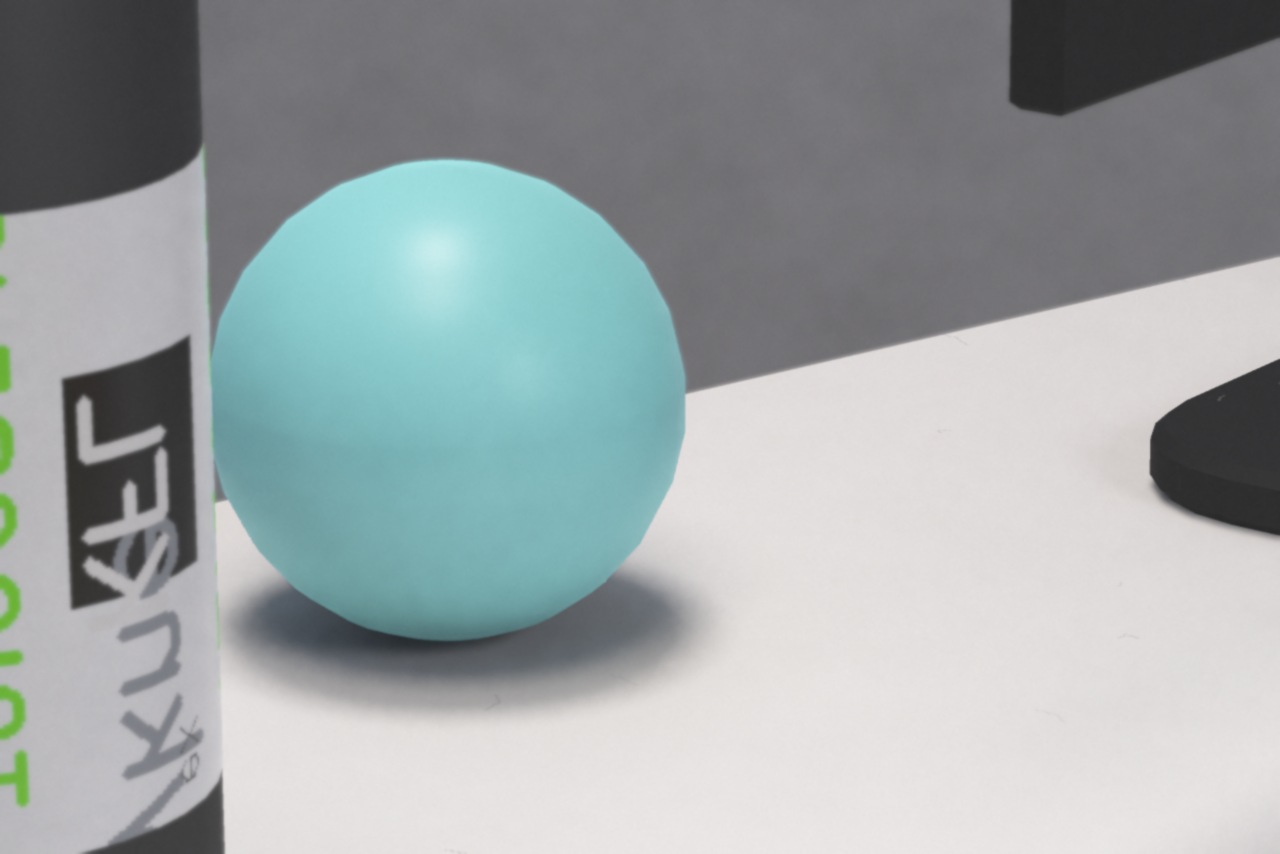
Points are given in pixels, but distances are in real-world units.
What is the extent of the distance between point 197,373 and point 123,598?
0.027m

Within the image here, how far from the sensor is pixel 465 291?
746 mm

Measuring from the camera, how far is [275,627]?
789 millimetres

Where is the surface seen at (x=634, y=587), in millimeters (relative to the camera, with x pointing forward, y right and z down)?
(805, -1, 24)

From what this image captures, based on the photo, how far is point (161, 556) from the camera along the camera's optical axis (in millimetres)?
599

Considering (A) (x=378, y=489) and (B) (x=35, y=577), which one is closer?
(B) (x=35, y=577)

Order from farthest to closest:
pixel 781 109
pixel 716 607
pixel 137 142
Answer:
pixel 781 109 → pixel 716 607 → pixel 137 142

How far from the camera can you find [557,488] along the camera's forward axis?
2.460ft

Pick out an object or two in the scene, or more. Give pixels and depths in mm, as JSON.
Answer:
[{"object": "ball", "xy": [446, 400], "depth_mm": 743}]

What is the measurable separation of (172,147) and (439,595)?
17.7 centimetres

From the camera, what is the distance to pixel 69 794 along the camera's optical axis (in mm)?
597

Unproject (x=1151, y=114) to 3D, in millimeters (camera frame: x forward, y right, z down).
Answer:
(3245, 311, -190)

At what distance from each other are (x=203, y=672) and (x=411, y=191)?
161mm

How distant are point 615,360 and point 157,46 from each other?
0.180 m

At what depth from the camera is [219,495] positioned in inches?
129.88

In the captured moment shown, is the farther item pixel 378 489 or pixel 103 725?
pixel 378 489

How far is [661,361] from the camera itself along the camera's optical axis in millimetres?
764

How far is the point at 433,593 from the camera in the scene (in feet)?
2.480
